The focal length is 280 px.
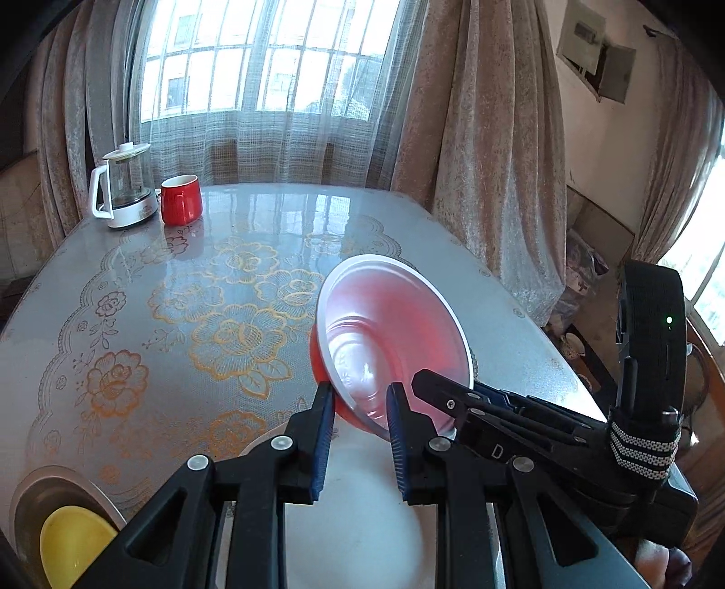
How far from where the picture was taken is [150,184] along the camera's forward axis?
0.434 meters

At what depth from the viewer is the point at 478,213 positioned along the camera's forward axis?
33.75 inches

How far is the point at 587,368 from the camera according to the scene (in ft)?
5.176

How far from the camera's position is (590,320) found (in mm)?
1600

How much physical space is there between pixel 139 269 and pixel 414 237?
1.766ft

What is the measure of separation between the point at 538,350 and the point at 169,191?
2.350 feet

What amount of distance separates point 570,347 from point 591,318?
0.305m

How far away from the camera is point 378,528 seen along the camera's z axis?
0.164m

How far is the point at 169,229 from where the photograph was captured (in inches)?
17.04

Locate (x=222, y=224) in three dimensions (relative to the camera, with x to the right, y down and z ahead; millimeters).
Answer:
(-268, -180, 474)

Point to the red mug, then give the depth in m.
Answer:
(181, 200), 0.408 m

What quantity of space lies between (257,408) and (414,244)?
44.6 centimetres

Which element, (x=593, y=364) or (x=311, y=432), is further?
(x=593, y=364)

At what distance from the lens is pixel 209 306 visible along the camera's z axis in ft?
1.046

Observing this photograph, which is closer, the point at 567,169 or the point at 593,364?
the point at 567,169

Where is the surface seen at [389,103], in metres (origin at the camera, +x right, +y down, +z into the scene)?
(0.106, -0.789, 0.808)

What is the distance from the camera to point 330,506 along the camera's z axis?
0.169 m

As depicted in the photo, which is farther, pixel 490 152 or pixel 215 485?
pixel 490 152

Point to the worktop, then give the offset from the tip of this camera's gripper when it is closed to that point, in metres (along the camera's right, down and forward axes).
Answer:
(136, 317), offset (-0.290, -0.033, 0.143)
